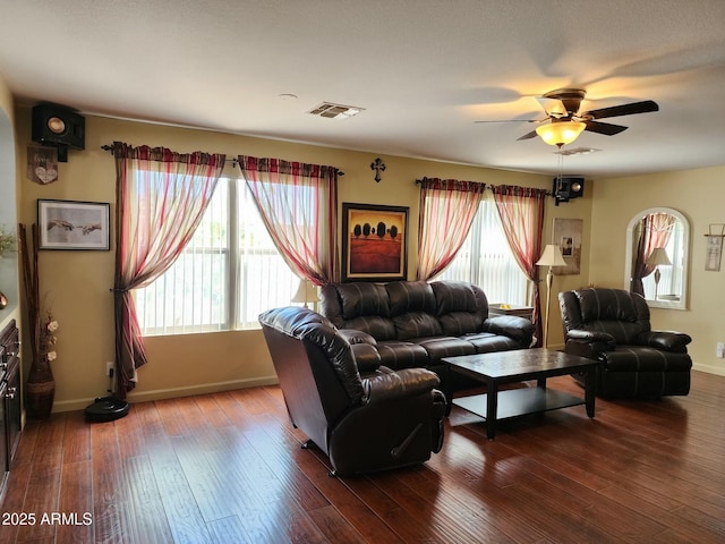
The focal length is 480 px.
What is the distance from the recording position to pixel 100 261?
4.08 meters

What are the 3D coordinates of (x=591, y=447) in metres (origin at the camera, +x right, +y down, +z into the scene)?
(1.69, 1.29, 3.50)

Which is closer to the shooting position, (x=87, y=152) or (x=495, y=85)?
(x=495, y=85)

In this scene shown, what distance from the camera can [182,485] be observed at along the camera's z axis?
2.81 metres

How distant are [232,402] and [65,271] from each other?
179 centimetres

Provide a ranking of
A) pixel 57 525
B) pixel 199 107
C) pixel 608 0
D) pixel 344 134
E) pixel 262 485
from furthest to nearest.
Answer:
pixel 344 134 → pixel 199 107 → pixel 262 485 → pixel 57 525 → pixel 608 0

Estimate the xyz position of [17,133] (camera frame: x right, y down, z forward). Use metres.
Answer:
(-2.66, -1.07, 3.67)

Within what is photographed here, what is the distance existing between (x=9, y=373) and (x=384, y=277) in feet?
11.8

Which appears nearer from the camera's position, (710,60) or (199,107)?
(710,60)

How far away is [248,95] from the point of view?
341 cm

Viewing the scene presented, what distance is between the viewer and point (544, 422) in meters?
4.01

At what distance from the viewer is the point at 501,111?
3637 millimetres

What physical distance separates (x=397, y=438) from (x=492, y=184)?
426 centimetres

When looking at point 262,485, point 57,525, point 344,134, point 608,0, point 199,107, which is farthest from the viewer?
point 344,134

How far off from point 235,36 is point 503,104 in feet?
6.46

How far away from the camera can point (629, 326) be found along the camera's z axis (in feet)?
17.2

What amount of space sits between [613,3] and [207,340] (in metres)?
4.03

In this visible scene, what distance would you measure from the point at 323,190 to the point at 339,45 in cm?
257

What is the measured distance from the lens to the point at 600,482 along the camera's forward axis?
2.96m

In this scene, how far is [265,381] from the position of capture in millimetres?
4867

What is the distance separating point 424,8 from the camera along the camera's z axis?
211cm

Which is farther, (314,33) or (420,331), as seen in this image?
(420,331)

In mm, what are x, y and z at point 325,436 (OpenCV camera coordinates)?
(-227, 1018, 2939)
